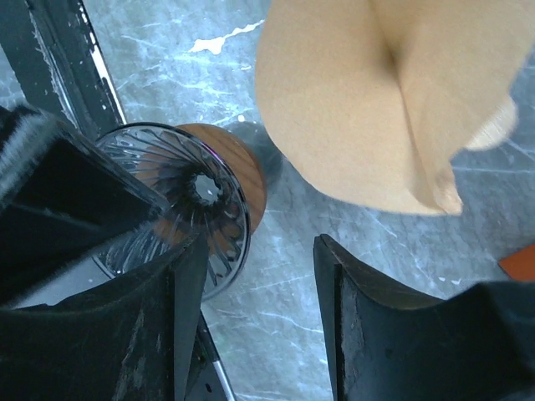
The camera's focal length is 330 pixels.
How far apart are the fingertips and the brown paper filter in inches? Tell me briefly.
Measured at the fingertips, my distance to the brown paper filter is 3.8 inches.
